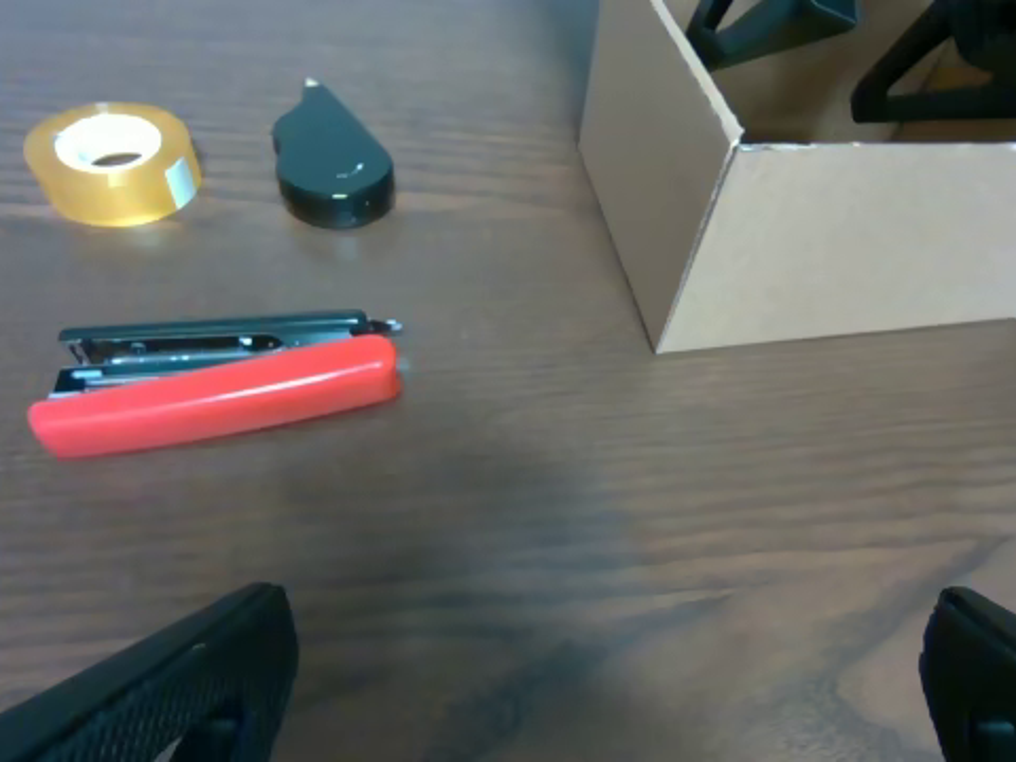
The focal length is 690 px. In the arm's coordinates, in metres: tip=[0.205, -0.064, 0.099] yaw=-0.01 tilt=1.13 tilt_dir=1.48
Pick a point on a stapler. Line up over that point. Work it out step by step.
Stapler: pixel (219, 386)
Spot straight below the gripper: below the picture
Gap right in the picture ≈ -0.103 m
Gap up in the picture ≈ 0.095 m
Picture right, in the arm's axes = (cos(yaw), sin(yaw)) = (cos(-0.01), sin(-0.01)) = (1.000, -0.010)
Picture up, in the arm's axes = (-sin(yaw), cos(yaw)) = (0.010, 1.000)
Move = gap right × picture right + gap up × picture up = -0.103 × (1.000, -0.010) + 0.095 × (0.010, 1.000) = (-0.102, 0.096) m
Goal = tip + move = (0.205, -0.064) + (-0.102, 0.096) = (0.103, 0.032) m
Distance to move = √((-0.102)² + 0.096²) = 0.140 m
Lined up before moving (within 0.02 m)? 0.140 ≥ 0.02, so no
